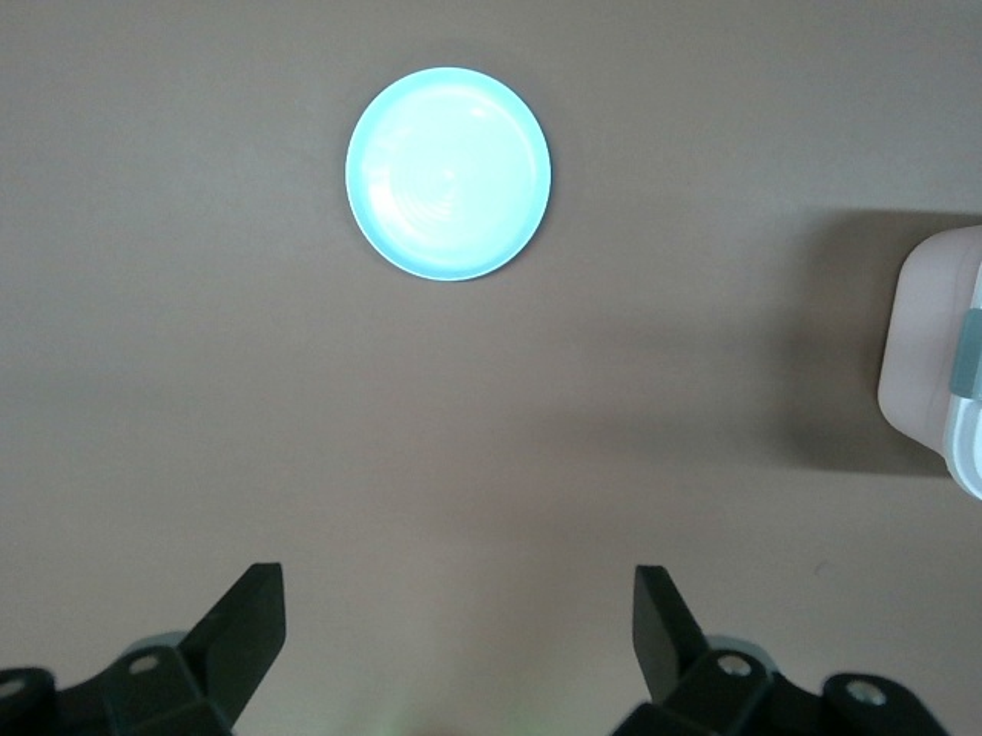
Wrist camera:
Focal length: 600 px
* **true width of the blue plate:** 188 mm
* **est. distance the white lidded box at (929, 345) to the blue plate at (450, 174):** 440 mm
* **the blue plate camera depth:** 549 mm
* **the white lidded box observed depth:** 495 mm
